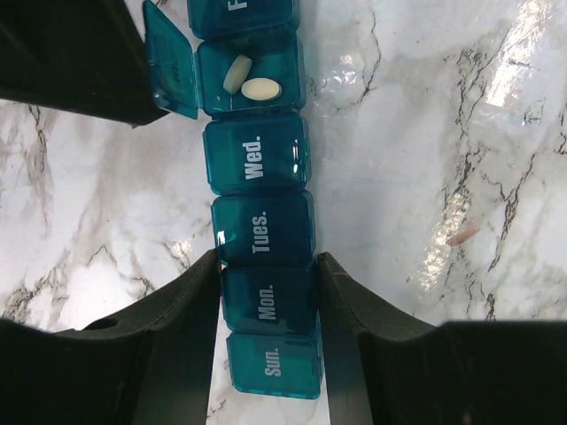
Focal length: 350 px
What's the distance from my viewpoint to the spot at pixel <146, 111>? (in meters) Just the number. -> 0.104
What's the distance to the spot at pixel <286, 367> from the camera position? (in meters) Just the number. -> 0.142
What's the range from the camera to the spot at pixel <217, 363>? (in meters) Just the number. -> 0.177
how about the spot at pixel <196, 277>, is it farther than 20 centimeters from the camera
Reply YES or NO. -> NO
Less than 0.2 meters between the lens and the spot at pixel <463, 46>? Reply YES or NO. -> YES
